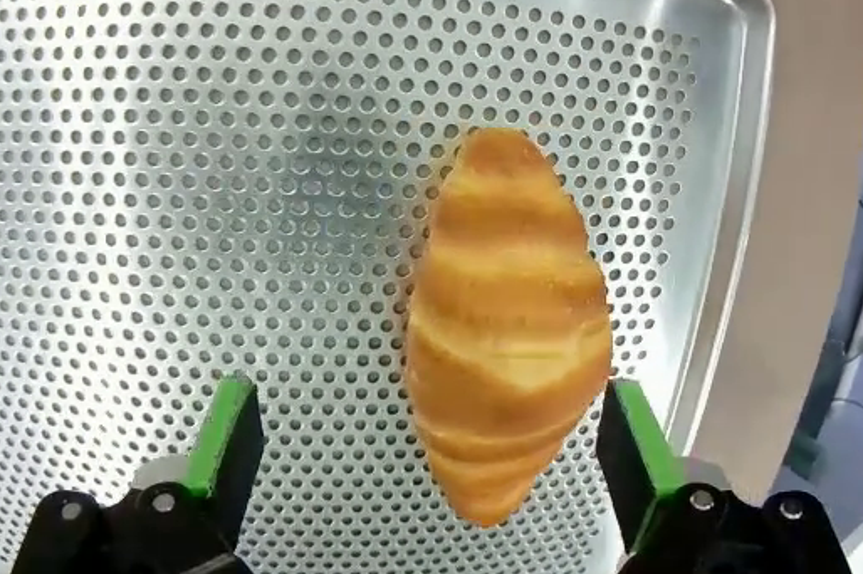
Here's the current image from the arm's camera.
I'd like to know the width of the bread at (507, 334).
6.3 cm.
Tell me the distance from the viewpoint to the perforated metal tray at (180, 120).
18.5 cm.
